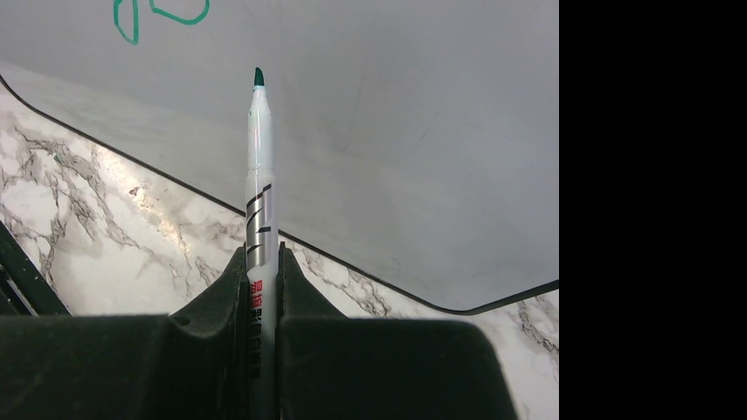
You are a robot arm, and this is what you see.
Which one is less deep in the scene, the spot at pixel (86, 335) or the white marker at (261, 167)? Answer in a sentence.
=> Of the spot at pixel (86, 335) and the white marker at (261, 167), the shallower in depth is the spot at pixel (86, 335).
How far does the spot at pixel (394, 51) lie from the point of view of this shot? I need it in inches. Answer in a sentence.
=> The distance from the camera to the spot at pixel (394, 51) is 11.4 in.
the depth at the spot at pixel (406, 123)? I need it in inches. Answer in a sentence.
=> The spot at pixel (406, 123) has a depth from the camera of 11.2 in.
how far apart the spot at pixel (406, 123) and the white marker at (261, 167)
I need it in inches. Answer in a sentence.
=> The actual distance between the spot at pixel (406, 123) and the white marker at (261, 167) is close to 8.5 in.
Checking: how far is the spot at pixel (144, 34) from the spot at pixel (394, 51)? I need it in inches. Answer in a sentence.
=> The Euclidean distance from the spot at pixel (144, 34) to the spot at pixel (394, 51) measures 8.7 in.
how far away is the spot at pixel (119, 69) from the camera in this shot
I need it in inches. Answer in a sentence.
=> The spot at pixel (119, 69) lies at roughly 11.9 in from the camera.
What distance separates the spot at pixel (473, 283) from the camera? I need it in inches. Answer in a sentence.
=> The spot at pixel (473, 283) is at a depth of 10.7 in.
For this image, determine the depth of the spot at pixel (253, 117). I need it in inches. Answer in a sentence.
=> The image puts the spot at pixel (253, 117) at a depth of 4.4 in.
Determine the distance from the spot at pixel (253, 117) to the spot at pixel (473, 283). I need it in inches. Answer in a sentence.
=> As the crow flies, the spot at pixel (253, 117) to the spot at pixel (473, 283) is 9.6 in.
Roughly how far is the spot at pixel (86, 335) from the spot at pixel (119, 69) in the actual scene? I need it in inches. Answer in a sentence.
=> The spot at pixel (86, 335) and the spot at pixel (119, 69) are 12.9 in apart.
